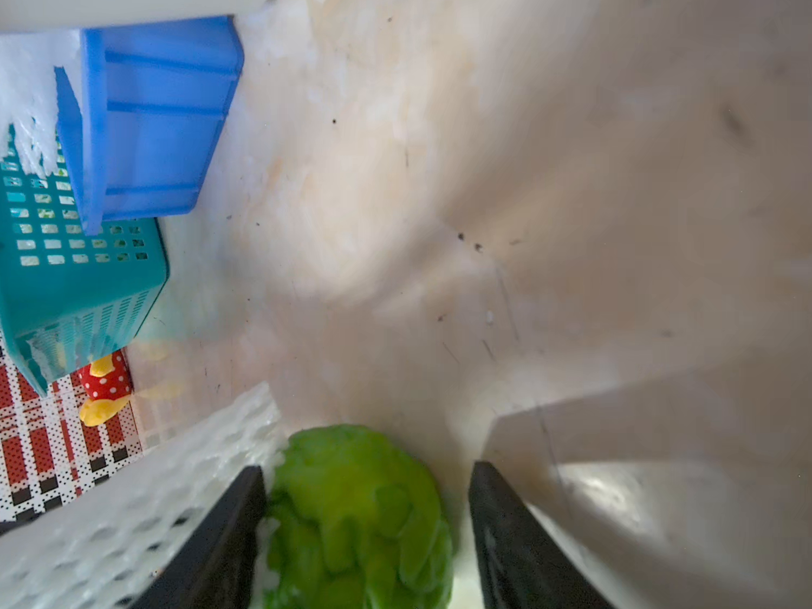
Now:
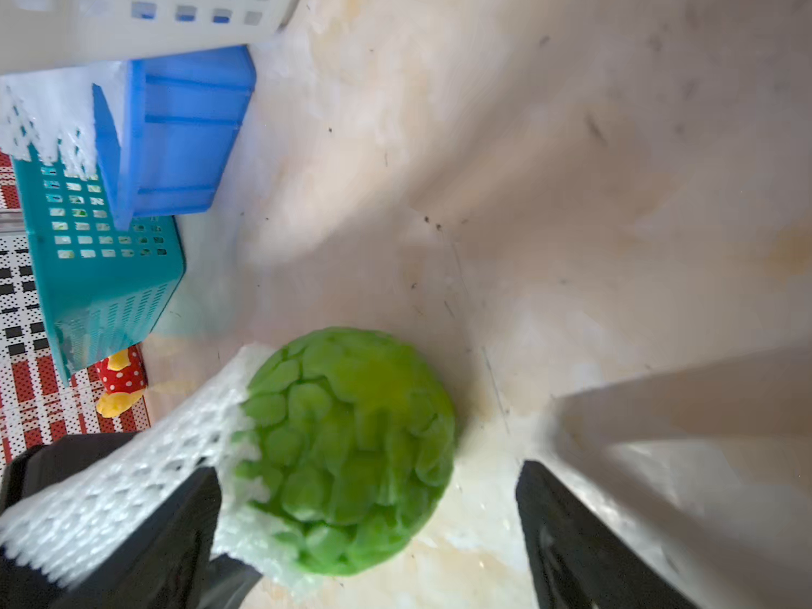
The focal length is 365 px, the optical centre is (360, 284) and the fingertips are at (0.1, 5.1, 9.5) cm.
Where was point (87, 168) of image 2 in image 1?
[46, 164]
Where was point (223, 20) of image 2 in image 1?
out of view
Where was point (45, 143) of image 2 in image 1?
out of view
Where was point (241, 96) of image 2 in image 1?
[226, 80]
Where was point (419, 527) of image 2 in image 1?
out of view
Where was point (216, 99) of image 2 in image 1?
[196, 83]
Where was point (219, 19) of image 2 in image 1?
out of view
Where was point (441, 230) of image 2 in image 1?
[481, 251]
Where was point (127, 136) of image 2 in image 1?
[88, 127]
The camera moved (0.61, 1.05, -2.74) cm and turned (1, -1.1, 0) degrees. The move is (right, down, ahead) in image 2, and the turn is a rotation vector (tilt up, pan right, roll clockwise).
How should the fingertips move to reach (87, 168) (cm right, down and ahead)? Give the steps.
Same point in image 1: (46, 164)
Lens distortion: small
With the camera's turn undone = (46, 164) rotated by (-1, 1.1, 0) degrees = (60, 173)
Disparity in x = 60 − 87 = -27 px
Pixels from centre = 60 − 360 = -300 px
Depth = (focal length × move right − pixels from centre × move ahead) / disparity = (365 × 0.61 − (-300) × (-2.74)) / (-27) = (222.65 − 822) / (-27) = -599.35 / (-27) = 22.2 cm
Right of the camera ≈ -16.7 cm
Down from the camera ≈ -6.6 cm
From the fingertips = (right, down, depth) − fingertips = (-16.7, -6.6, 22.2) − (0.1, 5.1, 9.5) = (-16.8, -11.7, 12.7) cm
Between the fingers? no
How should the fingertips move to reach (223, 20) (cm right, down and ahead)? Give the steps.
Same point in image 1: out of view, so can't triangulate
Estimated depth ≈ 14.2 cm
Right of the camera ≈ -5.4 cm
Down from the camera ≈ -9.6 cm
From the fingertips = (right, down, depth) − fingertips = (-5.4, -9.6, 14.2) − (0.1, 5.1, 9.5) = (-5.5, -14.7, 4.7) cm
Between the fingers? no
